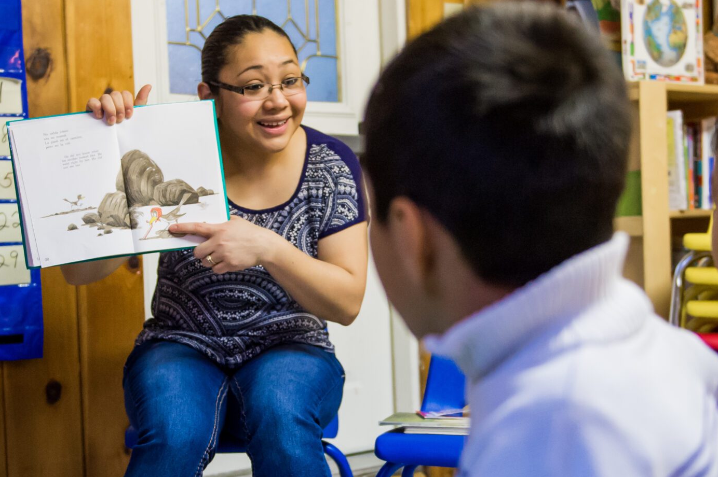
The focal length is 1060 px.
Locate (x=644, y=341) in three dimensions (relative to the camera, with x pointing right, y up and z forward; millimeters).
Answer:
(146, -53, 550)

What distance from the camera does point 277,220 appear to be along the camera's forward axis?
6.13 ft

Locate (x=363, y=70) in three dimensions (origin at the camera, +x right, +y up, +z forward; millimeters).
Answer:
(11, 437, 2790)

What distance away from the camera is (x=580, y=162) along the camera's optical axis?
1.94 feet

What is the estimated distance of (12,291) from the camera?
2.12 meters

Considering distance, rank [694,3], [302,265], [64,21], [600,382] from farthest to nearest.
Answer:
[694,3]
[64,21]
[302,265]
[600,382]

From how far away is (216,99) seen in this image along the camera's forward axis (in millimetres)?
1913

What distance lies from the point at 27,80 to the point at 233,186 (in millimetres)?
559

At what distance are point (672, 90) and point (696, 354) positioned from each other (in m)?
2.45

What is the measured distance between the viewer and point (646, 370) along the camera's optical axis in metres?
0.52

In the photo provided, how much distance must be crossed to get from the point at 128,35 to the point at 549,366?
76.0 inches

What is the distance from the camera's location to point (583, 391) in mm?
502

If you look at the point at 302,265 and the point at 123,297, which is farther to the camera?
the point at 123,297

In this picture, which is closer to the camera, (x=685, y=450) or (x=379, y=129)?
(x=685, y=450)

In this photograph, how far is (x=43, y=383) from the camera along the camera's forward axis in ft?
7.08

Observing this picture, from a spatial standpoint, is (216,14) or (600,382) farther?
(216,14)

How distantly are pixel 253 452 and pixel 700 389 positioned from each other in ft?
4.01

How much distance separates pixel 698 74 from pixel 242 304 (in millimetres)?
1727

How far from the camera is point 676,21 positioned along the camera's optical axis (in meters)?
2.98

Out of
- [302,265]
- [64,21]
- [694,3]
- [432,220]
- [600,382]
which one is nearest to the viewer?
[600,382]

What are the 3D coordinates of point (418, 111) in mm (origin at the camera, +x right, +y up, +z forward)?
(33, 71, 602)

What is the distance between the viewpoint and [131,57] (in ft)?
7.53

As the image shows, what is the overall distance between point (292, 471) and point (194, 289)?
0.39 metres
